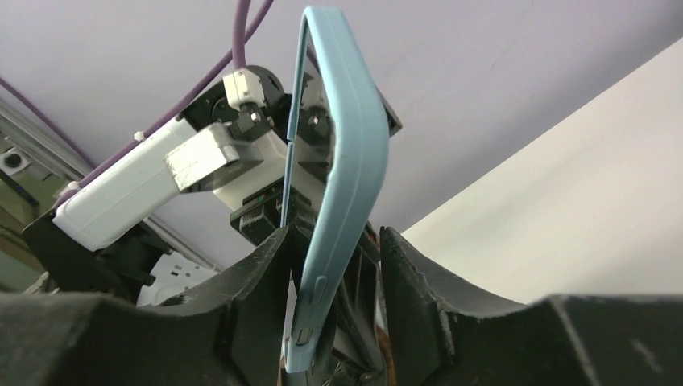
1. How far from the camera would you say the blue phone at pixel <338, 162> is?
~7.8 centimetres
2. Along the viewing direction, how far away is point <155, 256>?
~39.3 centimetres
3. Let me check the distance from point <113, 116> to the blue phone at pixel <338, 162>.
~68.1 centimetres
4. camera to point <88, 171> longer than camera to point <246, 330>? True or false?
true
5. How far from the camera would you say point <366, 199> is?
~8.4 centimetres
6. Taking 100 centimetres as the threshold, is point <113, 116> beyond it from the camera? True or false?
false
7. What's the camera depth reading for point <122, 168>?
~30.1 centimetres
